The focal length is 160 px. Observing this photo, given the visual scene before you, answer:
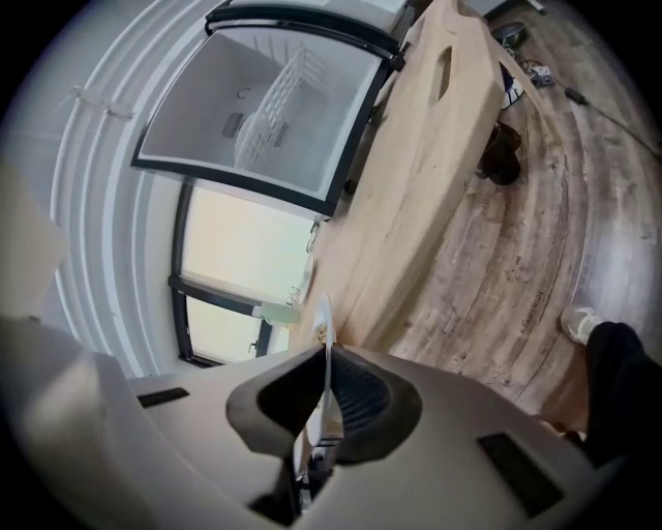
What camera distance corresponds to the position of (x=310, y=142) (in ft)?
0.750

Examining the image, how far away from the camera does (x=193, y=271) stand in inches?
40.61

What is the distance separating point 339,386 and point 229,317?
140.7cm

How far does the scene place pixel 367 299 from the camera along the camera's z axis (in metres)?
0.128

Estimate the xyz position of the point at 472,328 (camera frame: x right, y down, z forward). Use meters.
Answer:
(0.081, 0.035, 0.068)

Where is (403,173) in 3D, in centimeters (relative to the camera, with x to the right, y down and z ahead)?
(6.5, -8.4, 12.0)

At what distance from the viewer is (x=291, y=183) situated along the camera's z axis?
0.234 metres

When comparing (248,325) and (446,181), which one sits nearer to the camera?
(446,181)

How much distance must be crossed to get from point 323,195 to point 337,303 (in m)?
0.173

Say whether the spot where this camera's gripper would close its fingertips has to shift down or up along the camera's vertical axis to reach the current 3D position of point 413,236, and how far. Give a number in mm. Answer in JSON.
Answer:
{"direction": "up", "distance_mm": 73}

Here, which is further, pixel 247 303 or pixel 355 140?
pixel 247 303

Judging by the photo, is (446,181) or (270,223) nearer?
(446,181)

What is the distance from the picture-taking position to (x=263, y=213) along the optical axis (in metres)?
0.999

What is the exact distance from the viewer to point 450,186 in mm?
72

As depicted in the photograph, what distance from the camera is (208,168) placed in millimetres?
195

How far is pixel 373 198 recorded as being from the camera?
0.173 meters

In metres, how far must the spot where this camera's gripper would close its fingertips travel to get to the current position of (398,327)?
0.059

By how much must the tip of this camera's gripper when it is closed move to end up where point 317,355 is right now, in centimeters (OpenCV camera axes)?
(-0.2, 0.4, -1.3)

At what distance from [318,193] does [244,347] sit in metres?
1.542

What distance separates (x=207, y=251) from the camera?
1.007m

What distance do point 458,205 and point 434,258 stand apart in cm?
3.6

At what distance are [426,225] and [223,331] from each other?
1603mm

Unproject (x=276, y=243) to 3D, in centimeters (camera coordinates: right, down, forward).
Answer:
(-38.4, -16.9, 107.3)

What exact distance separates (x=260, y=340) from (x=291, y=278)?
61.7cm

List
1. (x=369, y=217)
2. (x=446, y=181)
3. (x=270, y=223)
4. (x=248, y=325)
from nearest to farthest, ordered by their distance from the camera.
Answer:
(x=446, y=181)
(x=369, y=217)
(x=270, y=223)
(x=248, y=325)

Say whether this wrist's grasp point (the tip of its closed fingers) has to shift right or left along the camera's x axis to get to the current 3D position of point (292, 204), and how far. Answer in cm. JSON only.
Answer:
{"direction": "left", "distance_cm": 5.7}

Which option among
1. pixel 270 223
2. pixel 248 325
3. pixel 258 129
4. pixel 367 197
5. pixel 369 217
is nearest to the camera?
pixel 369 217
